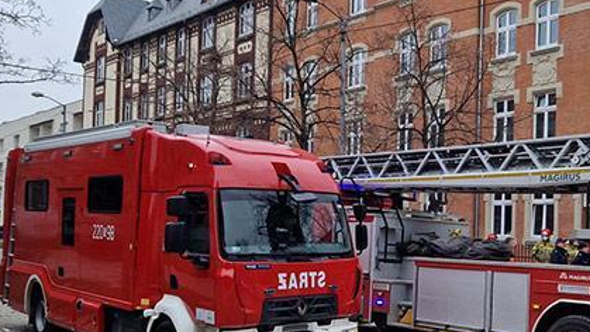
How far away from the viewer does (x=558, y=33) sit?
2416cm

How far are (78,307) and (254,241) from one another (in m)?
3.50

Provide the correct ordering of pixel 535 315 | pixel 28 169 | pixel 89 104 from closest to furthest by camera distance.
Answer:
pixel 535 315 → pixel 28 169 → pixel 89 104

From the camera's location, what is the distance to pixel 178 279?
866cm

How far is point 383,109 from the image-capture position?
1058 inches

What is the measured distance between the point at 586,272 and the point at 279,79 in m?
28.1

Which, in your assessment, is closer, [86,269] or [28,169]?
[86,269]

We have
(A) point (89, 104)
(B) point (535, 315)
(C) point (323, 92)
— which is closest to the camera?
(B) point (535, 315)

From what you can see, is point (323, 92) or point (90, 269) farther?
point (323, 92)

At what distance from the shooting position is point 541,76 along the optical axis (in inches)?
968

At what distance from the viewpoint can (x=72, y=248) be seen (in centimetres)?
1087

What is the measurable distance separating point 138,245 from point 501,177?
4780mm

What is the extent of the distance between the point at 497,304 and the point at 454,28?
64.8 feet

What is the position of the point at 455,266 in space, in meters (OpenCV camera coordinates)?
(2.25, 1.41, 10.30)

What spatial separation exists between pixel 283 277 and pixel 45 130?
222 ft

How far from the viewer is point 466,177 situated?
34.5 feet

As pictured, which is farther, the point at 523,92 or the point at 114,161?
the point at 523,92

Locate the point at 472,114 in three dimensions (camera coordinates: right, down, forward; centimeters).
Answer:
(615, -179, 2570)

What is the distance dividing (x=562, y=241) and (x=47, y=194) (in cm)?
786

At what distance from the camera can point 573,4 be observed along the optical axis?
77.6 feet

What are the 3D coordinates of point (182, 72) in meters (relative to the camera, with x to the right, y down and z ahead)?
(-4.02, -3.36, 28.05)

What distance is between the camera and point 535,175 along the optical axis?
954cm

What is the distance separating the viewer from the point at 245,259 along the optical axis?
26.9 ft
